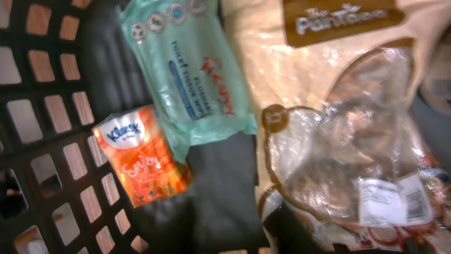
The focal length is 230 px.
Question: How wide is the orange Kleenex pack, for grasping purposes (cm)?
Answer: 4.8 centimeters

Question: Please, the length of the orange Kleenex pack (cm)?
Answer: 7.6 centimeters

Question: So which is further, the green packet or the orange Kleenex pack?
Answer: the orange Kleenex pack

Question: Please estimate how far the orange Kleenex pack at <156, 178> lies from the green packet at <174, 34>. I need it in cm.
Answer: 11.0 centimeters

